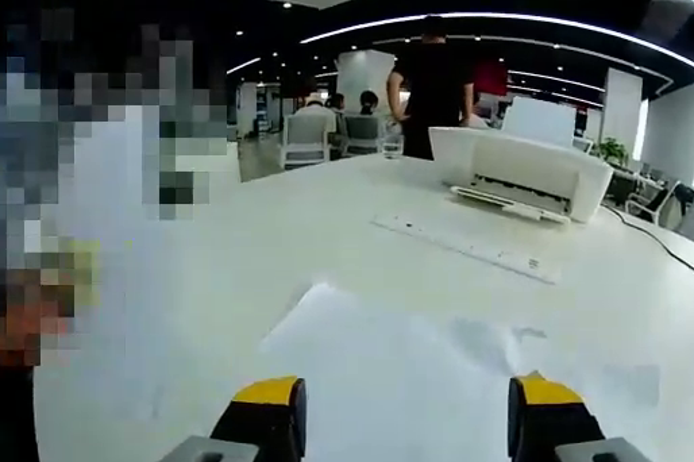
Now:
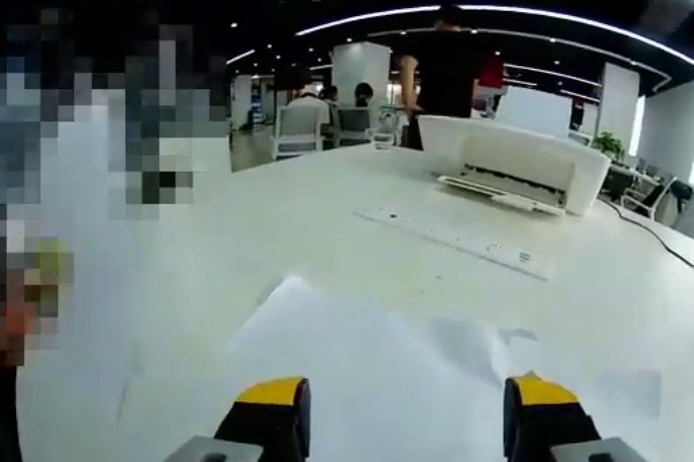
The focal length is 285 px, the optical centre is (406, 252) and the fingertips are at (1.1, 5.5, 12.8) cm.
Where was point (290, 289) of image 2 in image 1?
[318, 295]
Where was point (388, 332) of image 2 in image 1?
[408, 334]
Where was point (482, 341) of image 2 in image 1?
[496, 340]
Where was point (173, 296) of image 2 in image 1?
[199, 301]
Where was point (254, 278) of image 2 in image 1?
[276, 285]
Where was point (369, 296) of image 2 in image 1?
[389, 301]
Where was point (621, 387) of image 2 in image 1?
[622, 382]
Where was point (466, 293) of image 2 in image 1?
[479, 297]
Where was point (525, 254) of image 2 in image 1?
[534, 261]
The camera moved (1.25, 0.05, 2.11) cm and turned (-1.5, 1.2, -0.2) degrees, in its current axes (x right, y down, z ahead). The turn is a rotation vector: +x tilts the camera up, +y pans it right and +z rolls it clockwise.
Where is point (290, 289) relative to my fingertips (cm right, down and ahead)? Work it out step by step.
In image 1: (318, 295)
Lens distortion: too large to triangulate
Depth ≈ 25.2 cm
Right of the camera ≈ -10.9 cm
Down from the camera ≈ 3.5 cm
From the fingertips = (right, down, depth) − fingertips = (-10.9, 3.5, 25.2) − (1.1, 5.5, 12.8) = (-12.0, -2.0, 12.4) cm
Would the fingertips close on that exact spot? no
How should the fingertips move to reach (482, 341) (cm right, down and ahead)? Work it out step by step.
In image 1: (496, 340)
Lens distortion: small
Without the rotation = (496, 340) rotated by (1.5, -1.2, 0.2) degrees = (489, 332)
Shift in y = 332 − 341 = -9 px, too small to triangulate
Depth ≈ 21.4 cm
Right of the camera ≈ 6.1 cm
Down from the camera ≈ 7.1 cm
From the fingertips = (right, down, depth) − fingertips = (6.1, 7.1, 21.4) − (1.1, 5.5, 12.8) = (5.0, 1.6, 8.6) cm
Would the fingertips close on that exact spot? no
